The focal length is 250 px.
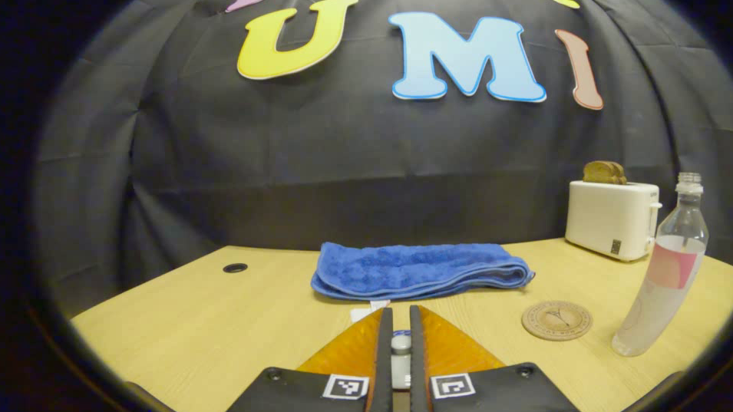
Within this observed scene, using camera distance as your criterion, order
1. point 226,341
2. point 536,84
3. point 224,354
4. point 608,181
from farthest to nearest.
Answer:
point 536,84
point 608,181
point 226,341
point 224,354

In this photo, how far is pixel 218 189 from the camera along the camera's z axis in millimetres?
585

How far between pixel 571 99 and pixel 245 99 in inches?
34.40

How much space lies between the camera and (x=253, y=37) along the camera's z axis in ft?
1.691

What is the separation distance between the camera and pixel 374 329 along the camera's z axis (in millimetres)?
112

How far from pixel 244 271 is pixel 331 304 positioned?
0.801ft

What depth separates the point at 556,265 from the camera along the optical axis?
35.3cm

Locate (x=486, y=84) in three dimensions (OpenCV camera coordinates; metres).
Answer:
(0.273, -0.329, 0.463)

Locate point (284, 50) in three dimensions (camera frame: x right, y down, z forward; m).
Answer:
(-0.242, -0.473, 0.516)

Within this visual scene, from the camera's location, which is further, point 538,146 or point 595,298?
point 538,146

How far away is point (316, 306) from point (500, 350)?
260 mm

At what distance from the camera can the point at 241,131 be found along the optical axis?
552mm

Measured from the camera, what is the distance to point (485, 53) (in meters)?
0.446

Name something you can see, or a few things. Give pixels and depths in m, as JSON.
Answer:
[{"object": "lid knob", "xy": [401, 343], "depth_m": 0.096}]

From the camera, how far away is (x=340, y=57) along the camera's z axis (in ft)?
1.669

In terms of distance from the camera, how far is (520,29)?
40.7 cm

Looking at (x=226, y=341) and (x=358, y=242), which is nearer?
(x=226, y=341)

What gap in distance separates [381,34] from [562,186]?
64.8 cm
